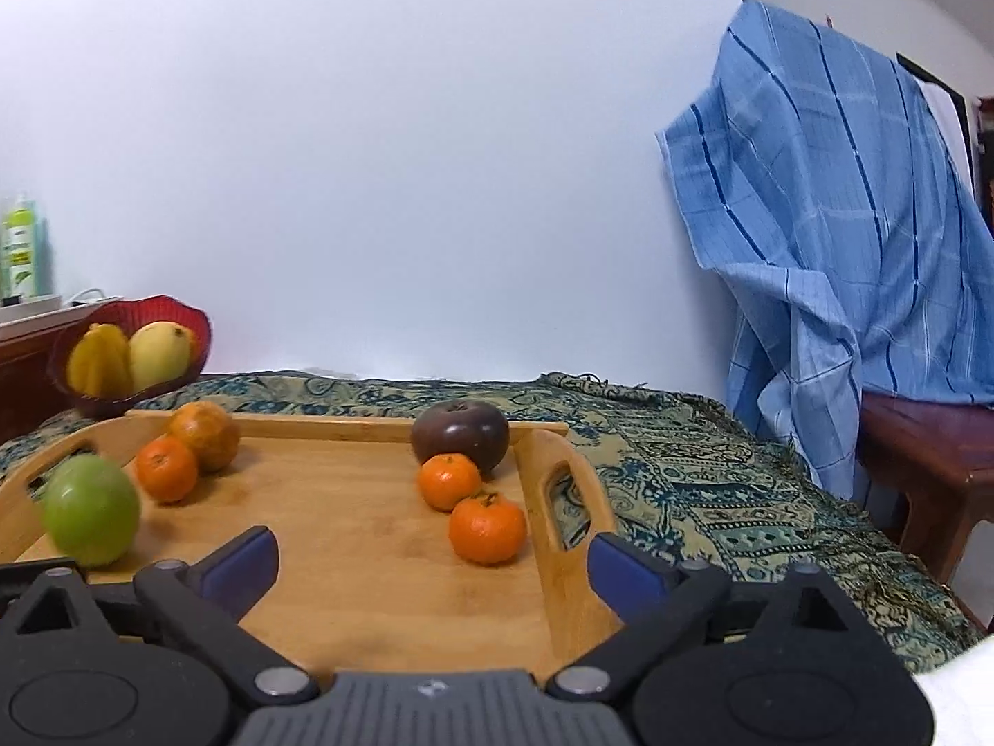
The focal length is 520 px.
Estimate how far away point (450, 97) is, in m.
0.651
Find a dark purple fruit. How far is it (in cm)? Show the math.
Pixel: (473, 428)
Edge pixels: (413, 424), (508, 442)
Span in pixels = sqrt((508 - 413)^2 + (442 - 424)^2) = 97 px
True span: about 6.5 cm
Distance from the camera = focal length * true span / span in pixels = 520 * 6.5 / 97 = 34.8 cm
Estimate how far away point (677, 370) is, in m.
0.752
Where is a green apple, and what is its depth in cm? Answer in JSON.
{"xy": [88, 503], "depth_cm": 21.1}
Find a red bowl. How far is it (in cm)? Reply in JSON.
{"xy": [131, 315], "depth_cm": 63.1}
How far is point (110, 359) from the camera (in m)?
0.479
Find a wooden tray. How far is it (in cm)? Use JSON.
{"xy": [373, 590], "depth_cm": 23.5}
